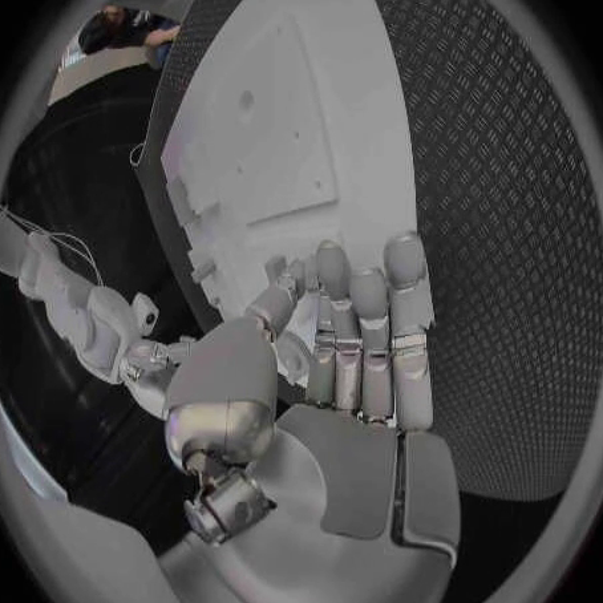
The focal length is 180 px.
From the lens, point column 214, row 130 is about 14.3 cm away.
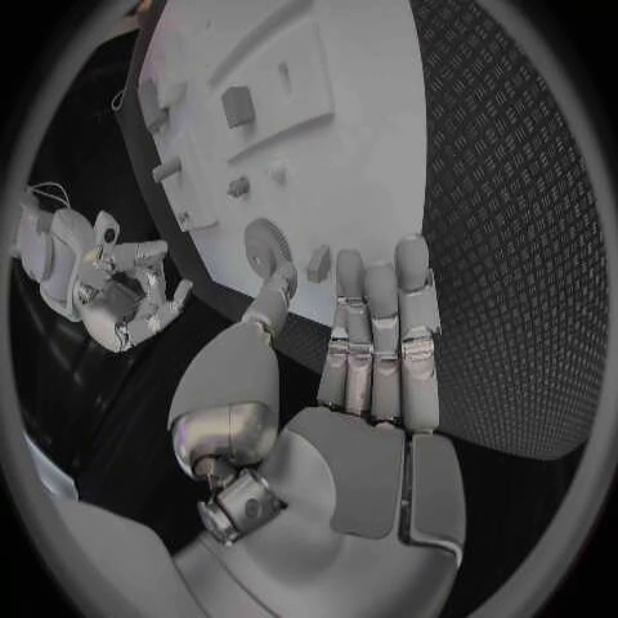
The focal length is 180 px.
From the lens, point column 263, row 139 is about 10.5 cm away.
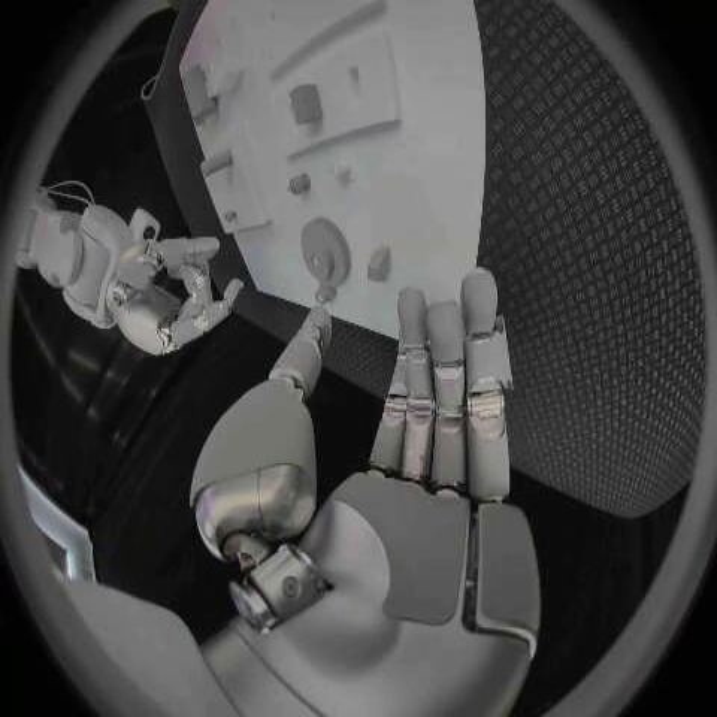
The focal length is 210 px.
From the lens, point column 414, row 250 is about 15.2 cm away.
